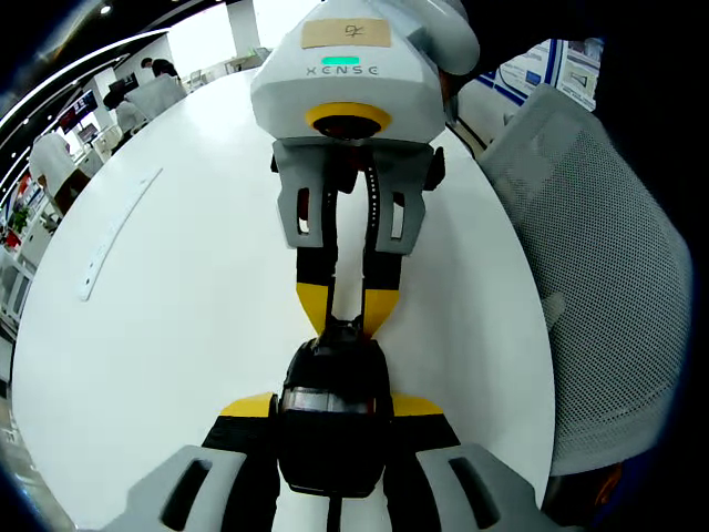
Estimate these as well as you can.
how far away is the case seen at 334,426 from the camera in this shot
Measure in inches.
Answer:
About 2.8 in from the camera.
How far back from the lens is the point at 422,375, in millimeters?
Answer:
154 mm.
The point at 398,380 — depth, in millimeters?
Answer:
Roughly 154 mm.
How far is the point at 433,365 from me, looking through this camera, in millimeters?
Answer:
Roughly 157 mm.
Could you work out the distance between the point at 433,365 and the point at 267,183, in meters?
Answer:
Around 0.274 m.
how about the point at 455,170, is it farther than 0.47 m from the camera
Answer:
no
